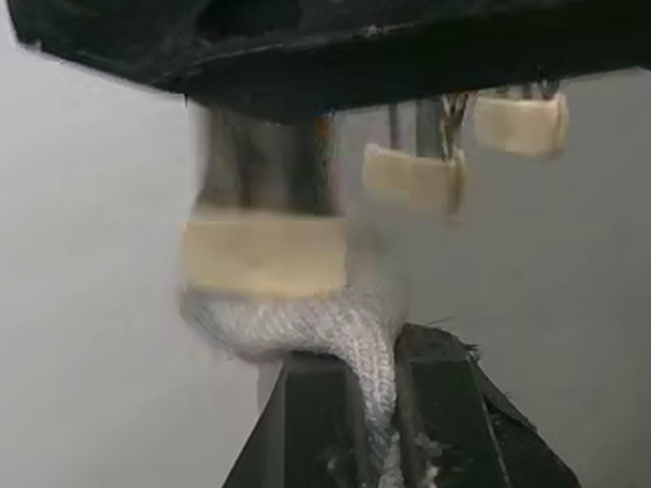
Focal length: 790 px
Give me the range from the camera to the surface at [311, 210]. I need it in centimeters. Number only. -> 9.3
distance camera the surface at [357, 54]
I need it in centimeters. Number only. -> 6.7
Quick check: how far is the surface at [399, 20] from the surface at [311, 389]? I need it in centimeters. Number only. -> 4.0
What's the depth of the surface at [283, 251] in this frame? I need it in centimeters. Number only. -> 9.1
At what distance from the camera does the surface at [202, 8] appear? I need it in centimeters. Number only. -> 6.8
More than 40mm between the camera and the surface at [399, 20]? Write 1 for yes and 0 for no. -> 1
